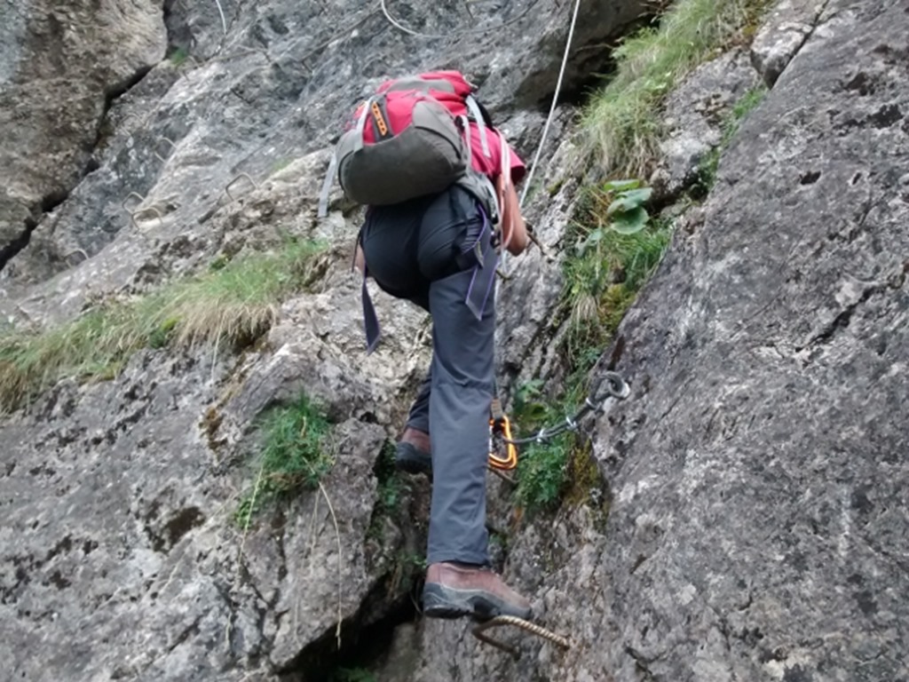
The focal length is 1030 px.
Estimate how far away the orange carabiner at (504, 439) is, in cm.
421.5
